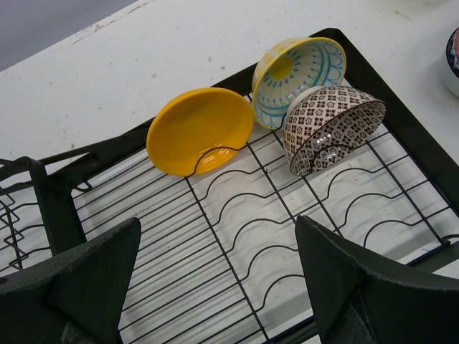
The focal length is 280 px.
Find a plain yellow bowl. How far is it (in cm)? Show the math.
Pixel: (204, 120)
Edges: (161, 169), (237, 93)
Apparent size = √((237 − 161)² + (169 − 93)²) = 107 px
True size ≈ 12.2 cm
Depth = focal length × true size ÷ apparent size = 280 × 12.2 ÷ 107 = 31.9 cm
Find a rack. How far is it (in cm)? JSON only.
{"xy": [217, 279], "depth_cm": 33.7}
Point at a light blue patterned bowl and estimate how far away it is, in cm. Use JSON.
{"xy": [313, 62], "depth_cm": 34.5}
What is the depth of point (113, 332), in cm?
11.2
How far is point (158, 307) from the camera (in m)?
0.336
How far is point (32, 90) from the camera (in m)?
0.453
